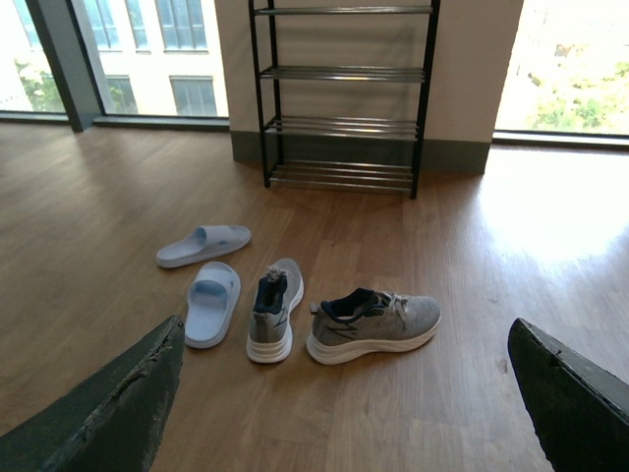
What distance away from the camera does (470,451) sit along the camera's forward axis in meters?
0.58

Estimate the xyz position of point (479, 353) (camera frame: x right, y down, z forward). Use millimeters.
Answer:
(308, 212, 731)

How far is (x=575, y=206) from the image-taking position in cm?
120.3

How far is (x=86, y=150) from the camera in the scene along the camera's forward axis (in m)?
1.66

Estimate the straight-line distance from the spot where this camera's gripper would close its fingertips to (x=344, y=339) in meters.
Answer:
0.63

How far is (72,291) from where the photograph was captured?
0.89 m

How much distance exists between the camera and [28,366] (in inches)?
28.65

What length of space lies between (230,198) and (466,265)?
74.6 cm

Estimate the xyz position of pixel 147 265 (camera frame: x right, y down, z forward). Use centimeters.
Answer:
(-41.6, 6.1, 97.3)

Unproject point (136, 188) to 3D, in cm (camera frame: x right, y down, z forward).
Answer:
(-61.6, -18.0, 134.3)

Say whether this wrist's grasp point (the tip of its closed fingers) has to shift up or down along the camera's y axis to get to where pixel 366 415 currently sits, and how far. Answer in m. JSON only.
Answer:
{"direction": "down", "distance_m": 0.263}

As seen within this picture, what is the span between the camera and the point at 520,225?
3.660ft

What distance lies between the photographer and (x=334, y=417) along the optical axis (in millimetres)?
634

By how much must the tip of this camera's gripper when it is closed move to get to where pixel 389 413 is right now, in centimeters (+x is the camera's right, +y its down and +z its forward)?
(11.4, 25.9, 53.5)

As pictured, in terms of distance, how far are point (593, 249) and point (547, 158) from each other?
26.11 inches

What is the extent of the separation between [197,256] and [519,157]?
1304 millimetres

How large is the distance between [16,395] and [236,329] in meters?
0.39

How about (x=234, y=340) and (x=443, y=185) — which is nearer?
(x=234, y=340)

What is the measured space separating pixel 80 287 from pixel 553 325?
103.8 cm

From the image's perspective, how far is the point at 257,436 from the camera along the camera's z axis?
612 mm

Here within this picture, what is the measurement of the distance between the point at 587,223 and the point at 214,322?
3.496 ft

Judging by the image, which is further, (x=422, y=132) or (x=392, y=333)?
(x=422, y=132)

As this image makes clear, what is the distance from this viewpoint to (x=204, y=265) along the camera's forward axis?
887 millimetres

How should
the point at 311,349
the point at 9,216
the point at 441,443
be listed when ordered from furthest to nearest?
1. the point at 9,216
2. the point at 311,349
3. the point at 441,443

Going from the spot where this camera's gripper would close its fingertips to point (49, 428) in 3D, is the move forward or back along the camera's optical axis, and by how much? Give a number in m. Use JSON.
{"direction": "back", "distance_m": 0.038}

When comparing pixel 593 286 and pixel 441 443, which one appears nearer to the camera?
pixel 441 443

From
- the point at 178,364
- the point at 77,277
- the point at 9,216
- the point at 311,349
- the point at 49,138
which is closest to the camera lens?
the point at 178,364
